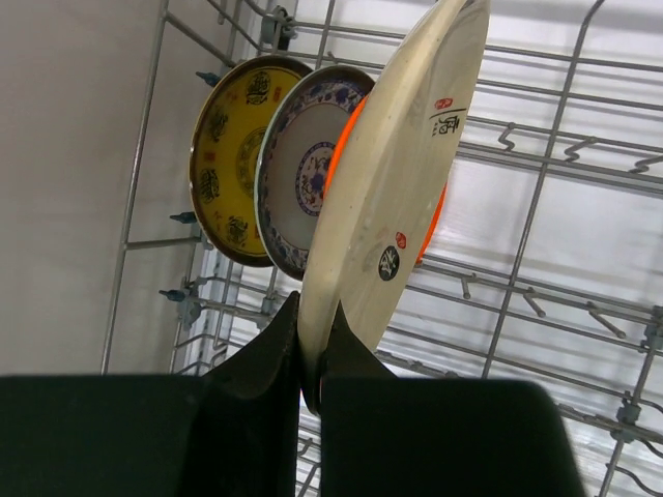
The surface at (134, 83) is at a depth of 28.5 cm.
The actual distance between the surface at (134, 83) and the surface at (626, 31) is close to 37.5 cm.
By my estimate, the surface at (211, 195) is 27.0 cm from the camera.
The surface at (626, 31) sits 31.5 cm from the camera.
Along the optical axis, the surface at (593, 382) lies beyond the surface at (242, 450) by 29.0 cm.
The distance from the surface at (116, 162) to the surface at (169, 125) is 7.7 cm.
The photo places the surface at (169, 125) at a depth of 34.9 cm.
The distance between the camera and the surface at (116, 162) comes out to 28.7 cm.
